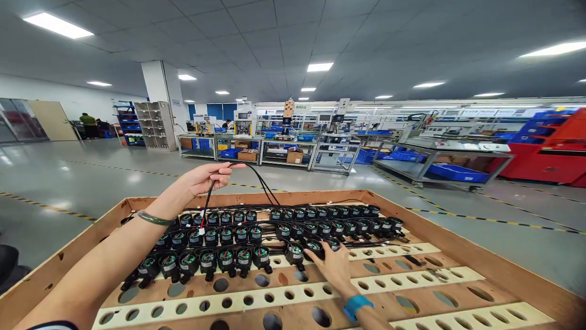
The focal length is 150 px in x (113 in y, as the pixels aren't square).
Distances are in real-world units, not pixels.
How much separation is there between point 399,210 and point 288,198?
51.3cm

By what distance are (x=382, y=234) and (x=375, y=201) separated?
0.27 m

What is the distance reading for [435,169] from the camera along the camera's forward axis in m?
3.94

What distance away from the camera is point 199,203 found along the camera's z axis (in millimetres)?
641

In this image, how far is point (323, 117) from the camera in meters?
3.48

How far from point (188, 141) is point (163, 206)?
5.80 metres

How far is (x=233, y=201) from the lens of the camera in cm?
70.2

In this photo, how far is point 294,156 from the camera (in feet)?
11.15

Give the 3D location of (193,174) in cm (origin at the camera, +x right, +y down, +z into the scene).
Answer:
(-18.8, 2.4, 24.5)

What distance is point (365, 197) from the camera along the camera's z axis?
1056 mm

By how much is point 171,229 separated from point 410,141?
14.148ft

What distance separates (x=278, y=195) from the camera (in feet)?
2.61

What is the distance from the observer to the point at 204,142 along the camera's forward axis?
4.50 m

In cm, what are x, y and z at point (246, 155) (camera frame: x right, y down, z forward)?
(-102.8, -27.2, 319.9)

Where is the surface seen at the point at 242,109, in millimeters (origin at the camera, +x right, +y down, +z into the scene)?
(-1091, -1638, 3086)

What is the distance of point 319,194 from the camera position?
900mm
